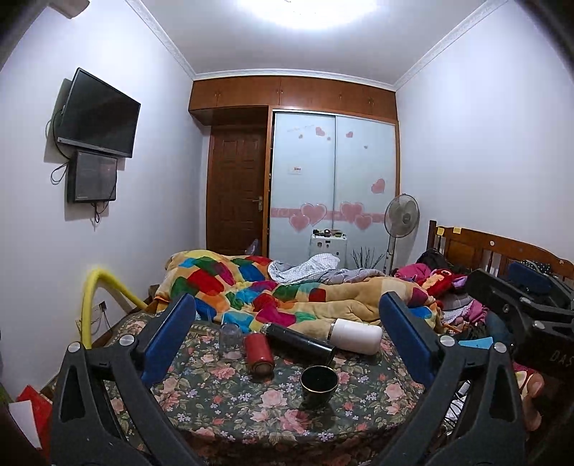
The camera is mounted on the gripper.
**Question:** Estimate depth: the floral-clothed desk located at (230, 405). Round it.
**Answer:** 13 inches

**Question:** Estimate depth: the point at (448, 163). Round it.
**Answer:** 55 inches

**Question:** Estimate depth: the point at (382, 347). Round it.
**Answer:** 22 inches

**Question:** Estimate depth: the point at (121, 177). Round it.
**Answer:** 49 inches

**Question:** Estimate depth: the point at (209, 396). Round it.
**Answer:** 14 inches

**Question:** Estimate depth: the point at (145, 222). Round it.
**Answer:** 64 inches

